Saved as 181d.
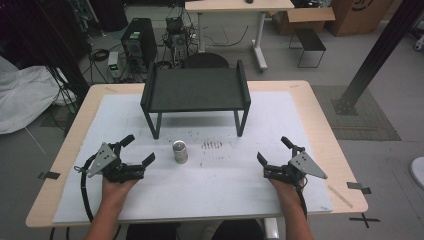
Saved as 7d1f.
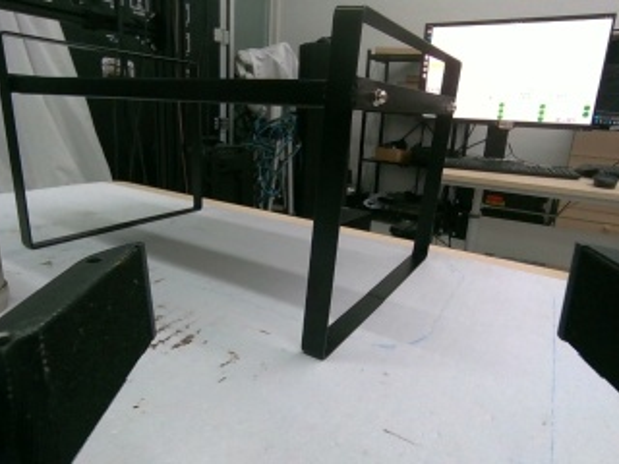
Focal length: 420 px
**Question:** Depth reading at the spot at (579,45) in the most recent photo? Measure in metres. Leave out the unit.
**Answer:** 1.32

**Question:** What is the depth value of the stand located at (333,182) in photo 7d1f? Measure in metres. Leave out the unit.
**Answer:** 0.21

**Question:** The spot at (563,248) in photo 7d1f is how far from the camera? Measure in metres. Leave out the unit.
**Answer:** 1.52

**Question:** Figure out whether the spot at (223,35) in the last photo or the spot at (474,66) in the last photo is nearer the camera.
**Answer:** spot at (474,66) in the last photo

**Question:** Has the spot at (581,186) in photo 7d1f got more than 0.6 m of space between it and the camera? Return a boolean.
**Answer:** True

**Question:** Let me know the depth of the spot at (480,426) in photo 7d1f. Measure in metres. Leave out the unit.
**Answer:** 0.19

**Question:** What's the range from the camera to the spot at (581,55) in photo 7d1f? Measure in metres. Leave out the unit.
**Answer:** 1.32

